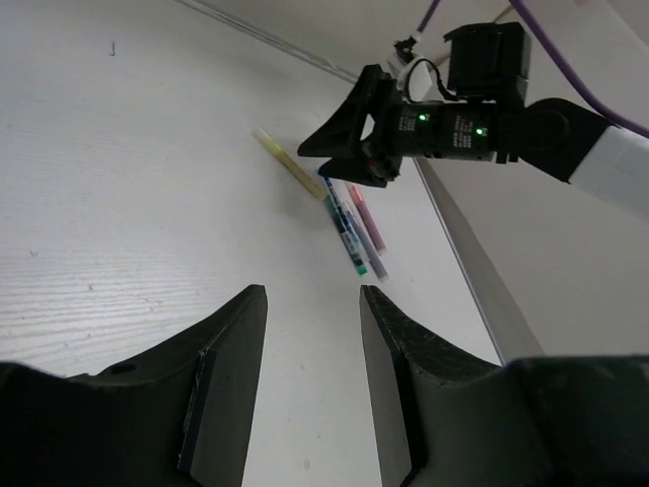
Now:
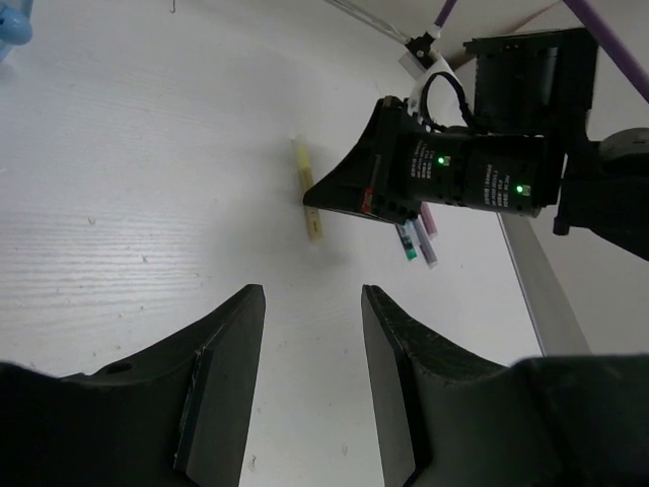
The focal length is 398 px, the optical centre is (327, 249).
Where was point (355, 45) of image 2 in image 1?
[294, 80]
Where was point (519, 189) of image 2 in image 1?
moved
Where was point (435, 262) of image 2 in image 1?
[386, 276]
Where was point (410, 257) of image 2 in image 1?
[360, 272]
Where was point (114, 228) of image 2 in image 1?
[57, 259]
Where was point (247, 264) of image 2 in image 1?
[197, 287]
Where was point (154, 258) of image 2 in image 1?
[100, 286]
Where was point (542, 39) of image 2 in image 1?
moved
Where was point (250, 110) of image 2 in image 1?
[194, 142]
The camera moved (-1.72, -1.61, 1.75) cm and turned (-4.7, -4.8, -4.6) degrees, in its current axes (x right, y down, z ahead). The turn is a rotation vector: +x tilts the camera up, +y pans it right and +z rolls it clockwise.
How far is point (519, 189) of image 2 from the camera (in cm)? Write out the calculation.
Match in image 1: it moved, so can't triangulate
Depth ~ 26.8 cm
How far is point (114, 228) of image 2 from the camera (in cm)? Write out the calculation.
Match in image 1: (57, 259)
Lens distortion: small
Corrected for the turn = (57, 259) rotated by (4.7, 4.8, 4.6) degrees = (104, 207)
Parallax in y = 207 - 228 = -21 px
Pixels from centre = 207 - 249 = -42 px
Depth = (focal length * move down - pixels from centre * move ahead) / parallax = (398 * (-1.61) - (-42) * 1.75) / (-21) = (-640.78 - (-73.5)) / (-21) = -567.28 / (-21) = 27.0 cm
